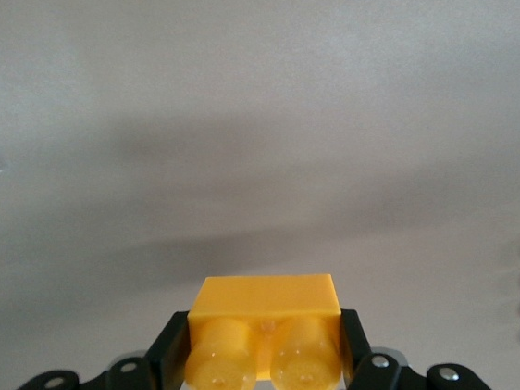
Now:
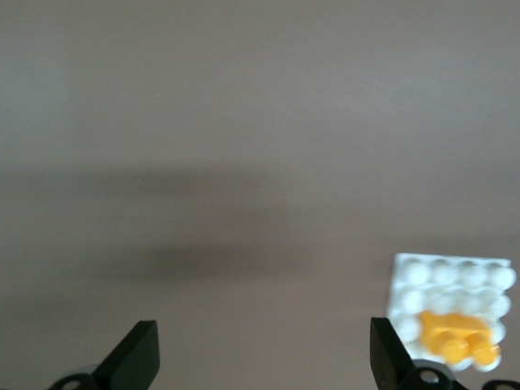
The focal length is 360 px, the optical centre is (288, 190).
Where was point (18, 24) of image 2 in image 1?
[12, 45]
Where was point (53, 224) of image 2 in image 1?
[120, 284]
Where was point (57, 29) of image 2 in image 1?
[64, 40]
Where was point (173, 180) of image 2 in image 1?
[253, 202]
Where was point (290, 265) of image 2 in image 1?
[407, 270]
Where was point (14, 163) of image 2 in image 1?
[56, 224]
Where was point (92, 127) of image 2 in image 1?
[140, 159]
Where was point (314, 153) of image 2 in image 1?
[419, 133]
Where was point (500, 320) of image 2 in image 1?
out of view
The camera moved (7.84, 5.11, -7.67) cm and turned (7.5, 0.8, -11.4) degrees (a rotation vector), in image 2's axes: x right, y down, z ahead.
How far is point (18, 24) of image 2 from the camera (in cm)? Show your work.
Match in image 1: (12, 45)
Lens distortion: small
Without the rotation = (12, 45) rotated by (-7.5, -0.8, 11.4) degrees = (47, 47)
Disparity in x = 47 - 18 = 29 px
Pixels from centre = 47 - 288 = -241 px
Depth = (focal length * move right - pixels from centre * move ahead) / disparity = (360 * 7.84 - (-241) * (-7.67)) / 29 = (2822.4 - 1848.47) / 29 = 973.93 / 29 = 33.6 cm
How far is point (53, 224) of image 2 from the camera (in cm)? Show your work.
Match in image 1: (120, 284)
Lens distortion: small
Without the rotation = (120, 284) rotated by (-7.5, -0.8, 11.4) degrees = (87, 299)
Disparity in y = 299 - 224 = 75 px
Pixels from centre = 299 - 190 = 109 px
Depth = (focal length * move down - pixels from centre * move ahead) / disparity = (360 * 5.11 - 109 * (-7.67)) / 75 = (1839.6 - (-836.03)) / 75 = 2675.63 / 75 = 35.7 cm
